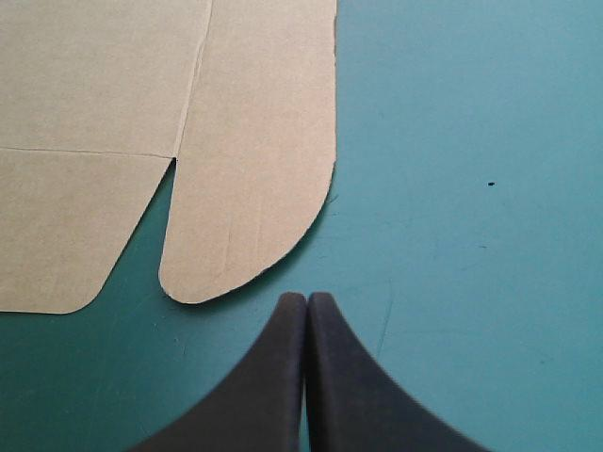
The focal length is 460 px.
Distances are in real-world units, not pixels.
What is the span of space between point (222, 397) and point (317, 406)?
0.02 m

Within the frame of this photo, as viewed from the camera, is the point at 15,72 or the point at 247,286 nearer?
the point at 247,286

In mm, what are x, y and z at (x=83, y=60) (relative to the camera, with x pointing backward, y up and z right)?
(-329, 101, -152)

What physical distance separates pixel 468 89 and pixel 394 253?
12.9cm

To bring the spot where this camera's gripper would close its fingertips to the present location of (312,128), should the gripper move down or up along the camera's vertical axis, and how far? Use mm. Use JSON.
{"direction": "up", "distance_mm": 80}

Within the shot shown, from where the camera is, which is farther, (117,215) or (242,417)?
(117,215)

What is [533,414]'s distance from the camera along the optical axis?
21.6cm

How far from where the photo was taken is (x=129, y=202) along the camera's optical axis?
10.78 inches

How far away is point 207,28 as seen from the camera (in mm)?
342

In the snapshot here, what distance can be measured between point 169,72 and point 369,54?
0.14 metres

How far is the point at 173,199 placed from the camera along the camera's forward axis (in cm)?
27.4

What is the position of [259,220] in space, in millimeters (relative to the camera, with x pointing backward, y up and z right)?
(-266, -10, -23)

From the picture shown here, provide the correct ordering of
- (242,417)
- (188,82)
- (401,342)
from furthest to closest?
(188,82), (401,342), (242,417)

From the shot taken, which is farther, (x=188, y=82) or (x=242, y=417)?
(x=188, y=82)

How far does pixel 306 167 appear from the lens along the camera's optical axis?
28.2cm

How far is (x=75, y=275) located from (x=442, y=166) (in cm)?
21.7

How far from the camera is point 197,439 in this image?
6.0cm

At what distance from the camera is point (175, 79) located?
1.047 ft

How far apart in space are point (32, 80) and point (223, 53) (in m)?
0.13

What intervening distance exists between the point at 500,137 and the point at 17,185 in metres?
0.29

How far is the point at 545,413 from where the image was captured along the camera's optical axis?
0.22m

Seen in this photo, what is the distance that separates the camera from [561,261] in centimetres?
25.0

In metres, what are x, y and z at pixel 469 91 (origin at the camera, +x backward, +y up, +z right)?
(-0.307, 0.074, 0.111)

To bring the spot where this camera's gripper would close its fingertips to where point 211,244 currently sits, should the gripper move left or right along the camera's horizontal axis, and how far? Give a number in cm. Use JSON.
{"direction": "left", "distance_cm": 5.1}

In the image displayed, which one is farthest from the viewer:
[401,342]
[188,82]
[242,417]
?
[188,82]

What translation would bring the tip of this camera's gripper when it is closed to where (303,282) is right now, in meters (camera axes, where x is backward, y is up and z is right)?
(-0.126, -0.010, 0.000)

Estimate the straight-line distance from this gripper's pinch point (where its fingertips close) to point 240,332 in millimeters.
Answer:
124
